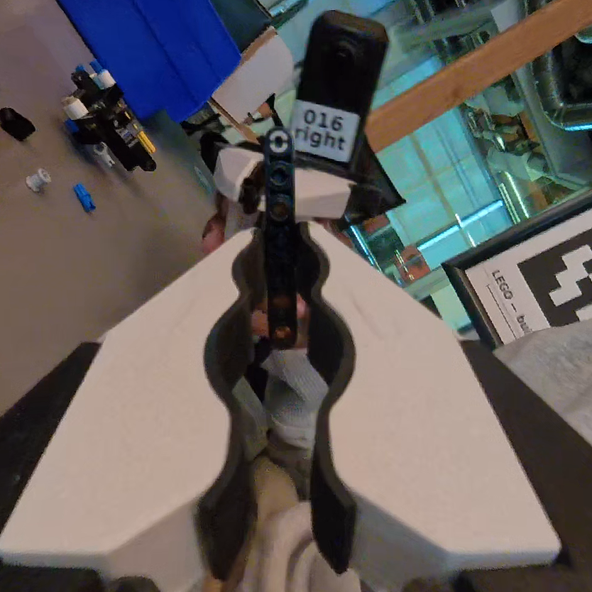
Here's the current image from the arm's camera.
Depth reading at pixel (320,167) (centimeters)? 30.7
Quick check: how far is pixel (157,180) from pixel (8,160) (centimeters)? 20.2
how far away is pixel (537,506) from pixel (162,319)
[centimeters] 6.4
